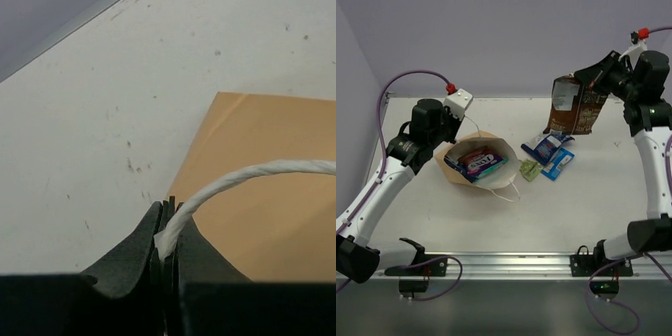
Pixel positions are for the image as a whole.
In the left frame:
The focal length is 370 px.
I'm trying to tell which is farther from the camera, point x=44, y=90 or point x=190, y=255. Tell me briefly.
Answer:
When point x=44, y=90 and point x=190, y=255 are compared by camera distance, the farther is point x=44, y=90.
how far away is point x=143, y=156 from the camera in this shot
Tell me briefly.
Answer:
Point x=143, y=156 appears at a camera distance of 46.9 cm.
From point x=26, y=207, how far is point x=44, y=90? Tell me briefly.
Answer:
Measured in 3D, the distance from point x=26, y=207 to point x=44, y=90 is 17.2 cm.
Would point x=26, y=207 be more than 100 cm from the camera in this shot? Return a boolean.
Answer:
false
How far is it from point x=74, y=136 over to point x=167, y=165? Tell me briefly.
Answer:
Point x=167, y=165 lies at a distance from point x=74, y=136 of about 14.5 cm.
